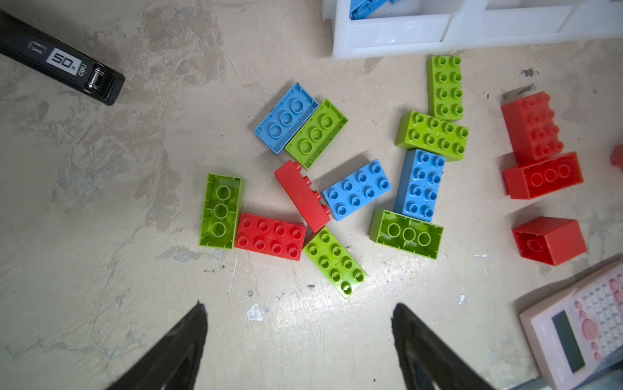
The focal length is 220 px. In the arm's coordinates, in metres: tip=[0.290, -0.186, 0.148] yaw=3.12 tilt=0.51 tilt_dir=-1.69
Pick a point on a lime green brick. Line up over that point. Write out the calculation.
Lime green brick: pixel (327, 253)
Where the gripper would land: (290, 251)
Gap right in the image ≈ 0.036 m
Gap up in the image ≈ -0.003 m
Image right, in the arm's axes = (cos(yaw), sin(yaw)) = (cos(3.12), sin(3.12)) = (-1.000, 0.022)
Image up, in the arm's axes = (-sin(yaw), cos(yaw)) = (-0.022, -1.000)
Move = gap right × image right + gap up × image up = 0.036 × (-1.000, 0.022) + (-0.003) × (-0.022, -1.000) = (-0.036, 0.004) m
New position = tip + move = (0.290, -0.186) + (-0.036, 0.004) = (0.254, -0.182) m
Distance to move = √((-0.036)² + 0.004²) = 0.036 m
Lined up already (within 0.02 m)? 0.036 ≥ 0.02, so no
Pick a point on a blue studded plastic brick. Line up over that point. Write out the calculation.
Blue studded plastic brick: pixel (297, 106)
Where the gripper would land: (290, 251)
Gap right in the image ≈ 0.008 m
Gap up in the image ≈ 0.135 m
Image right, in the arm's axes = (cos(yaw), sin(yaw)) = (cos(3.12), sin(3.12)) = (-1.000, 0.022)
Image up, in the arm's axes = (-sin(yaw), cos(yaw)) = (-0.022, -1.000)
Move = gap right × image right + gap up × image up = 0.008 × (-1.000, 0.022) + 0.135 × (-0.022, -1.000) = (-0.011, -0.135) m
New position = tip + move = (0.290, -0.186) + (-0.011, -0.135) = (0.279, -0.321) m
Distance to move = √((-0.011)² + (-0.135)²) = 0.135 m
Lined up already (within 0.02 m)? 0.135 ≥ 0.02, so no
